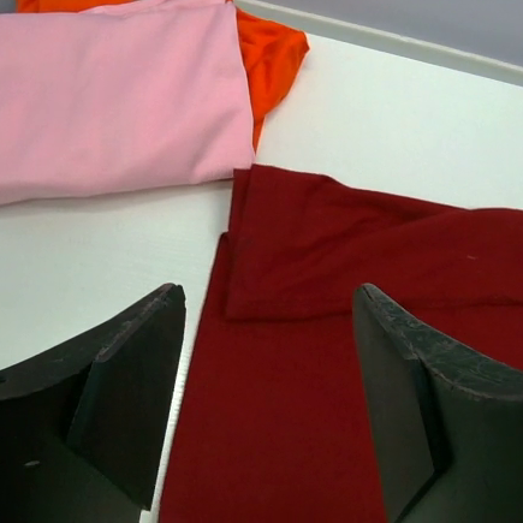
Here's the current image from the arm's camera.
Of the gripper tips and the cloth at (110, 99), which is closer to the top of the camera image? The cloth at (110, 99) is closer to the top edge than the gripper tips.
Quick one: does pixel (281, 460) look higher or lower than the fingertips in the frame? Pixel (281, 460) is lower in the frame.
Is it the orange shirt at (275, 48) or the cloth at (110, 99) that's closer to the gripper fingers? The cloth is nearer.
